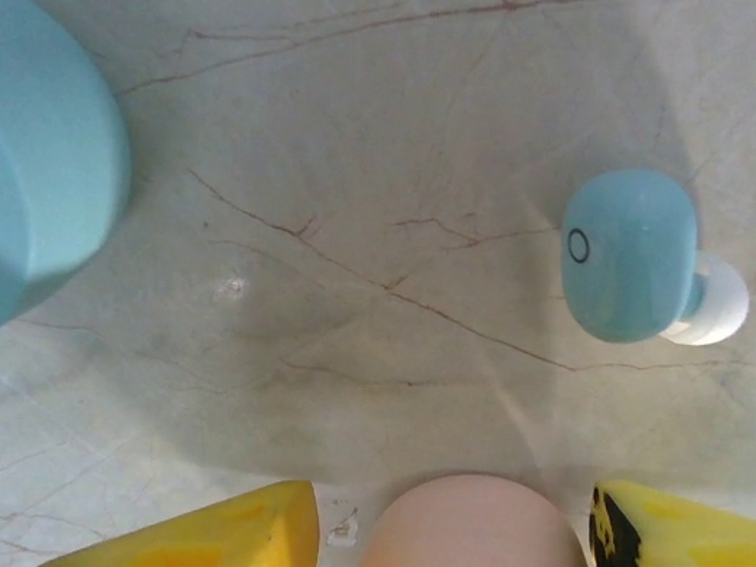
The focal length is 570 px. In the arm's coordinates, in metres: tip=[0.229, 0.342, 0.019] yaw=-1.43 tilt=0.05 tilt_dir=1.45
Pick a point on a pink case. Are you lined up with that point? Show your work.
Pink case: at (472, 554)
Going straight down, the gripper lands at: (452, 510)
Error right in the image ≈ 0.003 m
Error up in the image ≈ 0.000 m
Image right, in the arm's axes = (cos(yaw), sin(yaw)) = (cos(-1.43), sin(-1.43)) = (0.140, -0.990)
Image up, in the arm's axes = (-sin(yaw), cos(yaw)) = (0.990, 0.140)
Move = error right * image right + error up * image up = 0.003 * (0.140, -0.990) + 0.000 * (0.990, 0.140) = (0.000, -0.003) m
Target = tip + move = (0.229, 0.342) + (0.000, -0.003) = (0.229, 0.339) m
Distance to move = sqrt(0.000^2 + (-0.003)^2) = 0.003 m
Lined up (within 0.02 m)? 0.003 < 0.02, so yes
